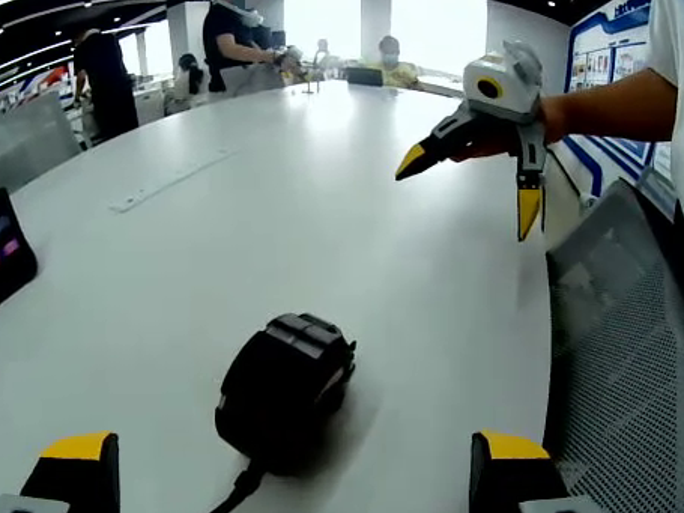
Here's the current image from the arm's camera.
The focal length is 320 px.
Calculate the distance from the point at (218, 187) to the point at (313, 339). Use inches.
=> approximately 16.0 inches
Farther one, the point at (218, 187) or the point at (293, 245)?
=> the point at (218, 187)
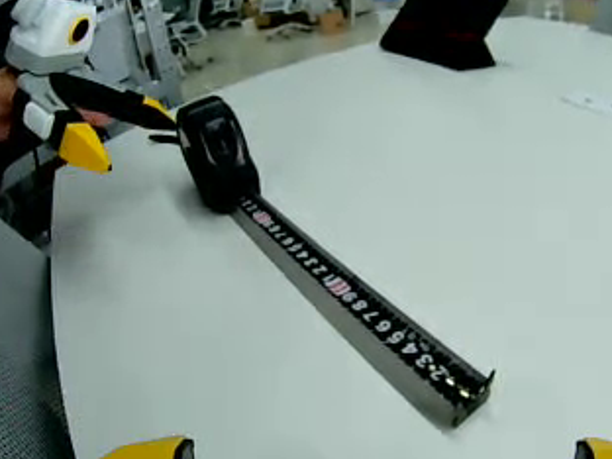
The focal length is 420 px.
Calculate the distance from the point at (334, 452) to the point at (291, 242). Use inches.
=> approximately 5.9 inches
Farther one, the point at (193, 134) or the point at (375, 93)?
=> the point at (375, 93)
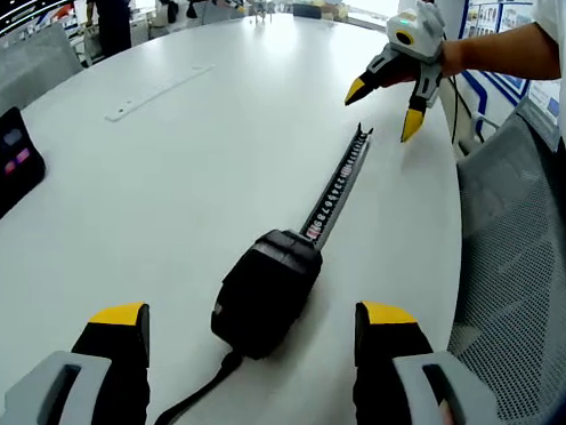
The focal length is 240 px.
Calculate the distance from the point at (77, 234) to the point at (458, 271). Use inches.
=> approximately 17.5 inches
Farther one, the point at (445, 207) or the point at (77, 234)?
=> the point at (445, 207)
